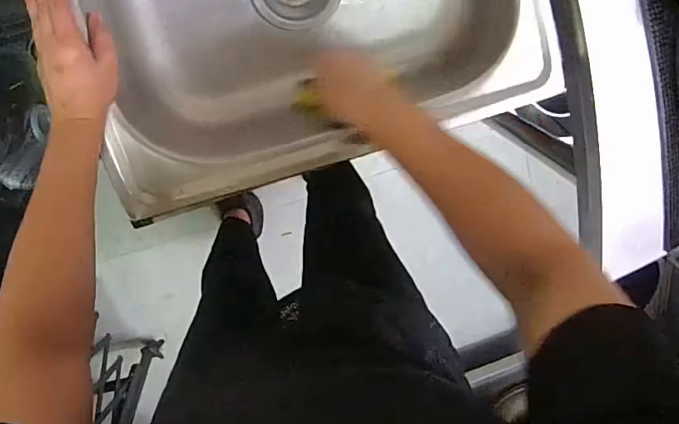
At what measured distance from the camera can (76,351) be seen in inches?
12.40

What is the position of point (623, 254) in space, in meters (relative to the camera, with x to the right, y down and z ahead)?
(0.357, 0.058, 0.564)

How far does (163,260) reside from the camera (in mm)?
1414

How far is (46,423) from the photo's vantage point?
26.9 centimetres

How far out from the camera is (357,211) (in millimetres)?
913

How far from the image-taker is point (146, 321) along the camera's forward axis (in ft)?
4.906

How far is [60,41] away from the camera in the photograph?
379mm

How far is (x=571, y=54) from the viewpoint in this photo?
50.1 centimetres

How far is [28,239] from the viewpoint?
13.02 inches

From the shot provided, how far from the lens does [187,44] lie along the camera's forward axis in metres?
0.547
